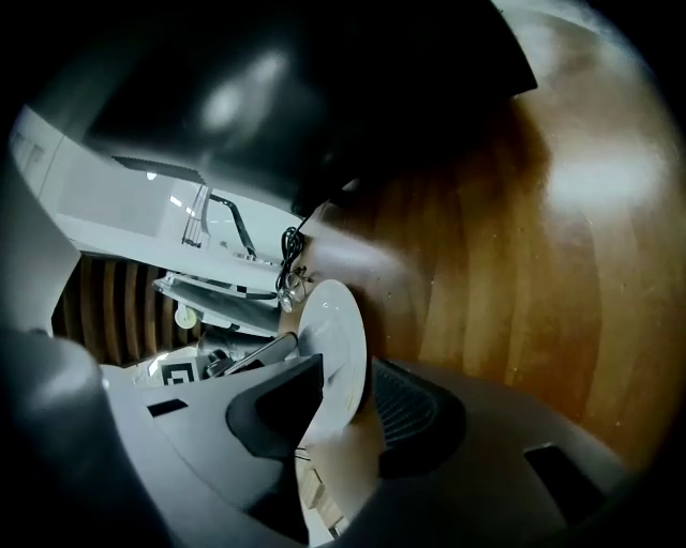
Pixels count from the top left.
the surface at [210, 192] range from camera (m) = 1.1
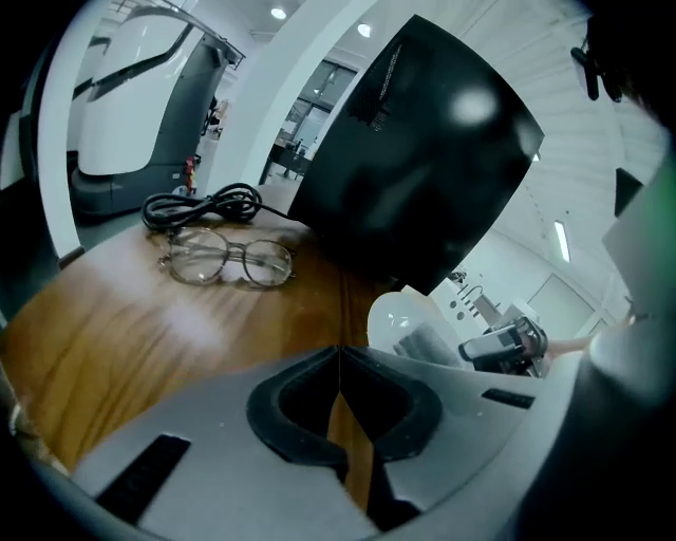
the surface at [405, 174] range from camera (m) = 0.3
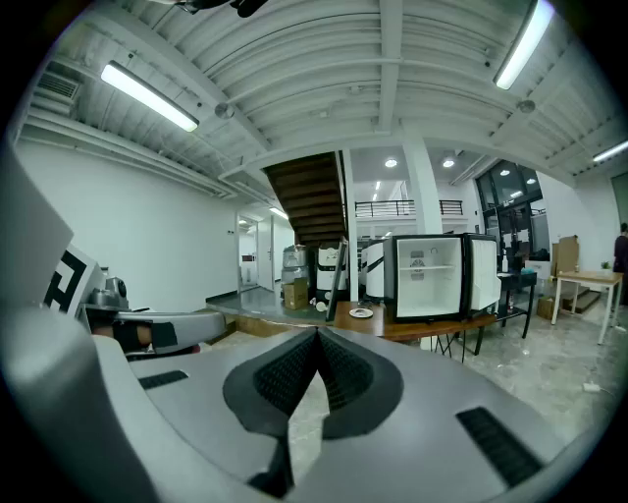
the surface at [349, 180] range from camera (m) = 2.5
